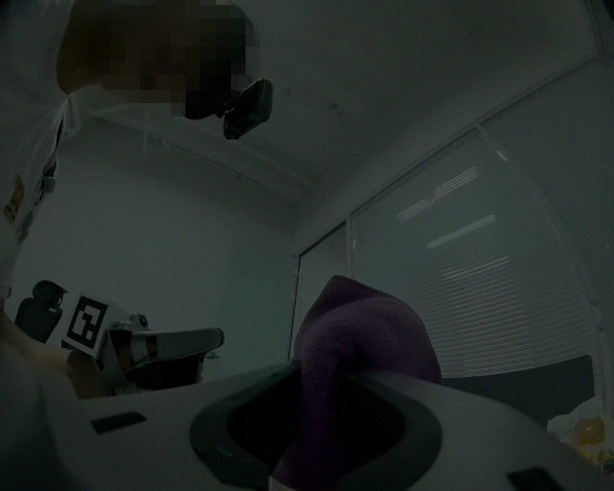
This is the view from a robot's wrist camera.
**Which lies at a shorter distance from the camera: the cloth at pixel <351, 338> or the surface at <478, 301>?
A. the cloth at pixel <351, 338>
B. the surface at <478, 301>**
A.

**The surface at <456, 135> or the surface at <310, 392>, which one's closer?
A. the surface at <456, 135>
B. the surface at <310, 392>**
B.

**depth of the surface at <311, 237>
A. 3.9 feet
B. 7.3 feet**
B.

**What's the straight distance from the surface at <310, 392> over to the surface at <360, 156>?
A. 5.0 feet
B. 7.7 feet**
B.

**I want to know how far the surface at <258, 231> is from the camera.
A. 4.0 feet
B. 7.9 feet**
B.

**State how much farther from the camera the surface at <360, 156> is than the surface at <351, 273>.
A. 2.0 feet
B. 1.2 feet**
A.

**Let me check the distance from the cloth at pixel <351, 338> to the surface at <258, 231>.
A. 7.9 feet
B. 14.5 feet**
A.

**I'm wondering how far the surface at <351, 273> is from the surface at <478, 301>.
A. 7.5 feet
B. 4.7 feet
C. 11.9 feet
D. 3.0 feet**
D.

